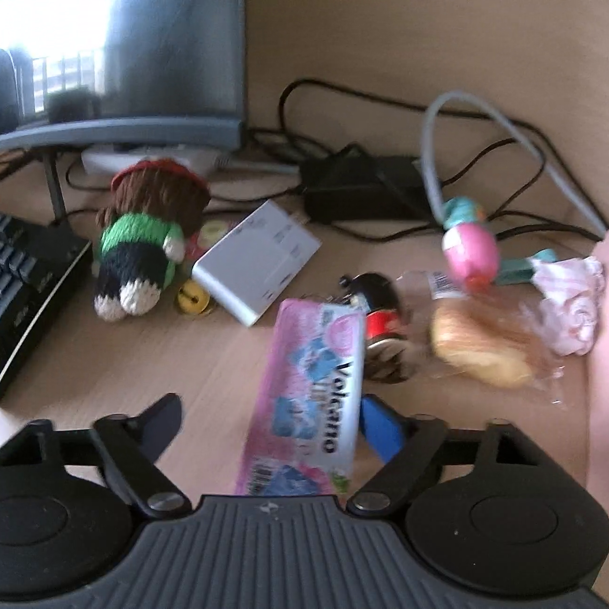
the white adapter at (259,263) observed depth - 20.7 cm
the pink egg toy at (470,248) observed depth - 19.2 cm
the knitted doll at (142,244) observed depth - 19.8 cm
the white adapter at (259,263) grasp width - 4.8 cm
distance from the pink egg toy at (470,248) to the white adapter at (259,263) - 13.4 cm
